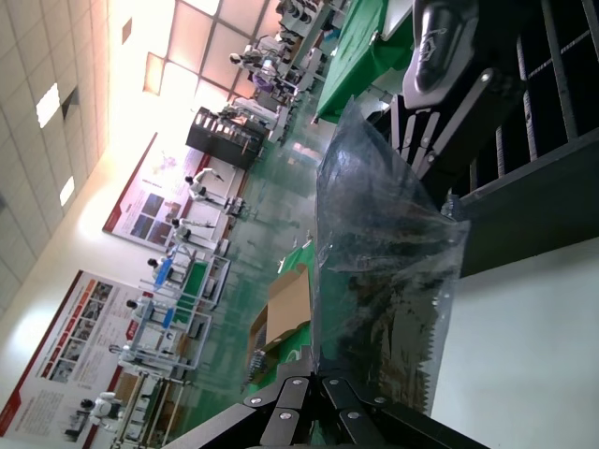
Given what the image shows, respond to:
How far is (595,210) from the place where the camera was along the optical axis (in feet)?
0.96

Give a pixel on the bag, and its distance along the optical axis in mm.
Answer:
[384, 270], 197 mm

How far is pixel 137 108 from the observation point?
8.15 metres

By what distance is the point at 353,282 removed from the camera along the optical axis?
7.71 inches

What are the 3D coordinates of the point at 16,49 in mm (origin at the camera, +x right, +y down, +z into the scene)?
(-3090, -1914, 4003)

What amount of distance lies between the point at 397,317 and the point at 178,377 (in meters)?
6.76

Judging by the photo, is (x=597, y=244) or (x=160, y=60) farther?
(x=160, y=60)

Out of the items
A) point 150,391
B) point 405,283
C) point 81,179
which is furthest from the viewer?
point 81,179

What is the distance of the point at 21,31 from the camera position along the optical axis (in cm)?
398.2

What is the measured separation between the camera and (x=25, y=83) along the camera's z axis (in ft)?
14.46

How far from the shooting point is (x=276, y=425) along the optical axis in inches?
4.99

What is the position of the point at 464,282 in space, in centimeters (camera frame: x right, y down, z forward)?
(22.2, 8.0, 48.5)

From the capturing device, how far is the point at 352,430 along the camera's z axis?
0.393 feet

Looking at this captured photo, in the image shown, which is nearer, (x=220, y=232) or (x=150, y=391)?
(x=150, y=391)

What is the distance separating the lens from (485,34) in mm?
194

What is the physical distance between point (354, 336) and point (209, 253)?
687.0 cm

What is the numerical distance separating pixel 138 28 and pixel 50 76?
278.4 centimetres

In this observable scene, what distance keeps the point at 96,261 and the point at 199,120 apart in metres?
3.55
